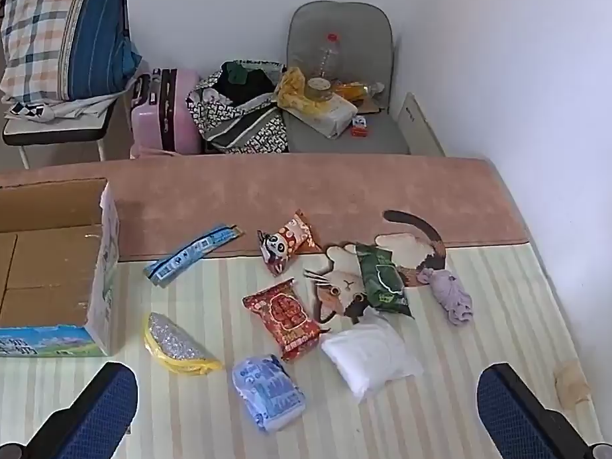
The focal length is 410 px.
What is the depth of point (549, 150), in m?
0.701
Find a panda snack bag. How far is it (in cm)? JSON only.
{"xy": [286, 241], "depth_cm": 64.0}
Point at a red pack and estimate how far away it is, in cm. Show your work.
Pixel: (288, 318)
Endpoints: (265, 288), (303, 353)
Apparent span = √((303 - 265)² + (353 - 288)²) = 75 px
Physical span ≈ 11.1 cm
Distance from the camera = focal length · physical span / apparent span = 410 · 11.1 / 75 = 60.7 cm
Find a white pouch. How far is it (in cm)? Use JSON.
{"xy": [372, 354], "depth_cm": 53.0}
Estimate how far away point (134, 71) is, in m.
1.210
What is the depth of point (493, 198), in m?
0.830
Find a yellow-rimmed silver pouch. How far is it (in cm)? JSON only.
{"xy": [177, 345], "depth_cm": 51.6}
